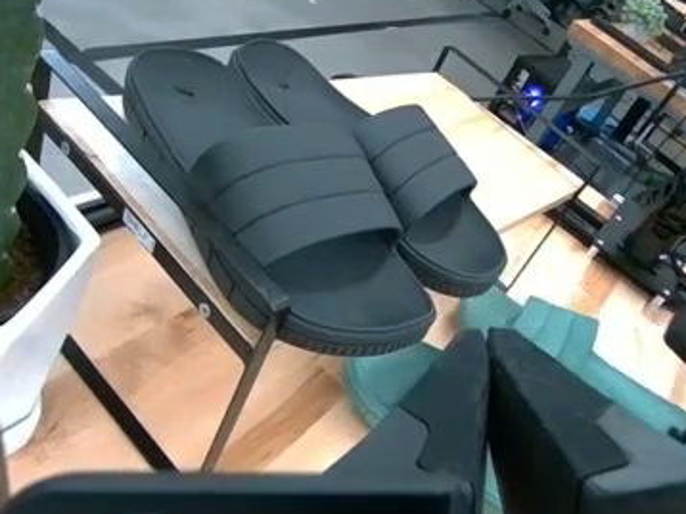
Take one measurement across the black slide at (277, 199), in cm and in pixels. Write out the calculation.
Physical size ≈ 10.0 cm
Opposite edges: (199, 249), (359, 147)
Apparent size = √((359 − 199)² + (249 − 147)²) = 190 px
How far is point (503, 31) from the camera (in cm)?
457.4
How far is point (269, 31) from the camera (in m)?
2.84
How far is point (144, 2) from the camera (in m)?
2.51
